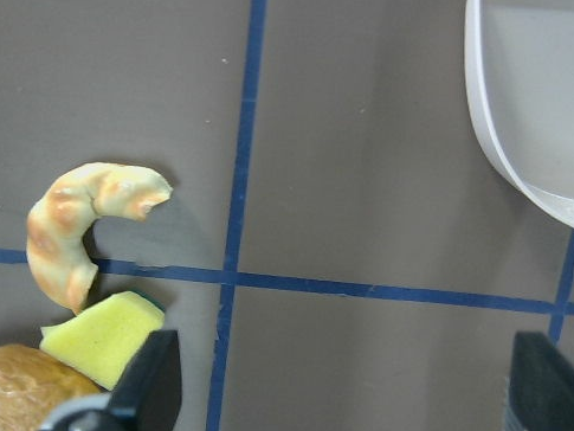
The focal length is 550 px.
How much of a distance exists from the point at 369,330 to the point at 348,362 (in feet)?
0.089

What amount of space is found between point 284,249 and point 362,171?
2.93 inches

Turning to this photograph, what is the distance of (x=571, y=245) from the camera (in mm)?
376

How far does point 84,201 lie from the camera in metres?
0.335

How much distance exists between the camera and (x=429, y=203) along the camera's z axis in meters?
0.370

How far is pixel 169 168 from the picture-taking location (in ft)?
1.178

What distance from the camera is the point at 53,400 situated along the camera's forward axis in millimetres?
336

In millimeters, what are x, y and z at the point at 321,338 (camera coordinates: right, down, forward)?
(24, 85, 380)

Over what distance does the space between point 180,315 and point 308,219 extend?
0.356 feet

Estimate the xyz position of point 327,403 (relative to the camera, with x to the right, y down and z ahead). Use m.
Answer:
(0.028, 0.133, 0.387)

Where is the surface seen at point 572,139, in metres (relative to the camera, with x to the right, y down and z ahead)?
(0.193, -0.052, 0.366)

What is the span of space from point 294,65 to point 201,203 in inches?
4.24

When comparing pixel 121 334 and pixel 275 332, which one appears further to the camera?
pixel 275 332

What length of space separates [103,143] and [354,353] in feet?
0.722

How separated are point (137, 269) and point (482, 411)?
0.263 metres

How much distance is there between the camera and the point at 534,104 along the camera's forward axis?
1.183 feet

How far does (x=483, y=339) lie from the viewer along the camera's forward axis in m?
0.384

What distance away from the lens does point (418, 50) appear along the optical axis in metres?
0.354

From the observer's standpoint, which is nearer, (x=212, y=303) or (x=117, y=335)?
(x=117, y=335)

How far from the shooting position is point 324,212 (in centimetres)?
36.8
